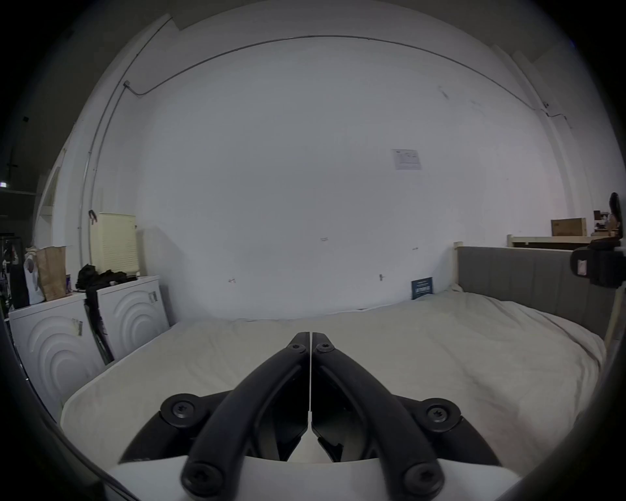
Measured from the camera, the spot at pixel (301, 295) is 115.7 centimetres away.
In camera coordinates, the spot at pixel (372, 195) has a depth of 113.3 centimetres.
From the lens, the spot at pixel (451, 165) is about 110.8 centimetres away.
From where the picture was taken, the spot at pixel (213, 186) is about 114.5 centimetres away.
